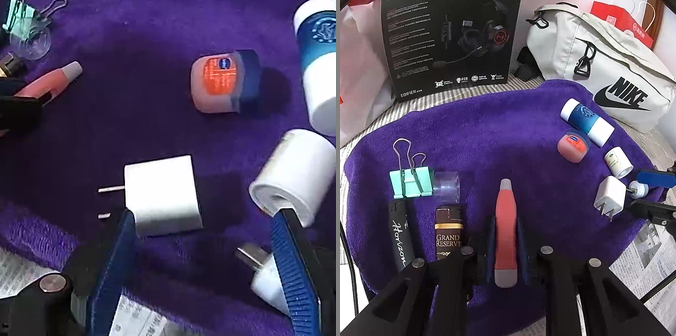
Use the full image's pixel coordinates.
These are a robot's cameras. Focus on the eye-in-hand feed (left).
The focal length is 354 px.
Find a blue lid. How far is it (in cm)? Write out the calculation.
Position in the image: (251, 80)
Edge pixels: (246, 50), (246, 114)
Apparent span = 114 - 50 = 64 px
Real span: about 3.4 cm
Distance from the camera = focal length * real span / apparent span = 354 * 3.4 / 64 = 18.8 cm
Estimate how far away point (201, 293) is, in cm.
10.7
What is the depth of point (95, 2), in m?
0.26
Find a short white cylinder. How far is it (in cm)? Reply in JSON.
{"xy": [297, 178], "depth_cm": 13.2}
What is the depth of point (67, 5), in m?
0.26
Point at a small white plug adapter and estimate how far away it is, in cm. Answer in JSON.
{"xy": [263, 279], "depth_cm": 11.7}
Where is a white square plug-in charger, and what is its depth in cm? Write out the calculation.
Position in the image: (162, 195)
Edge pixels: (143, 163), (155, 234)
Apparent span = sqrt((155 - 143)^2 + (234 - 163)^2) = 72 px
Real span: about 3.0 cm
Distance from the camera = focal length * real span / apparent span = 354 * 3.0 / 72 = 14.8 cm
